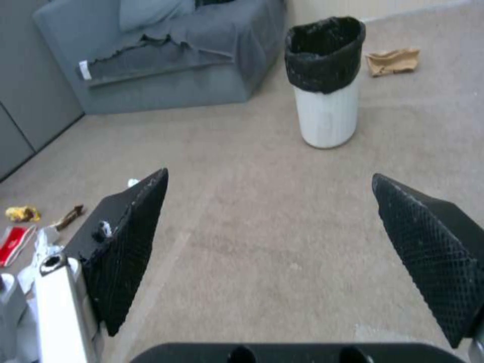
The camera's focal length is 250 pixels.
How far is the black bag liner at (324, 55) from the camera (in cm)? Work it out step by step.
True size ≈ 22.1 cm
Edge pixels: (285, 55), (361, 55)
Apparent size = 361 - 285 = 76 px
Distance = focal length × true size / apparent size = 250 × 22.1 / 76 = 72.7 cm
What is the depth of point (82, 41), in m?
1.69
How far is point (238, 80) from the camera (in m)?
1.21
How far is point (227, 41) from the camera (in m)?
1.13
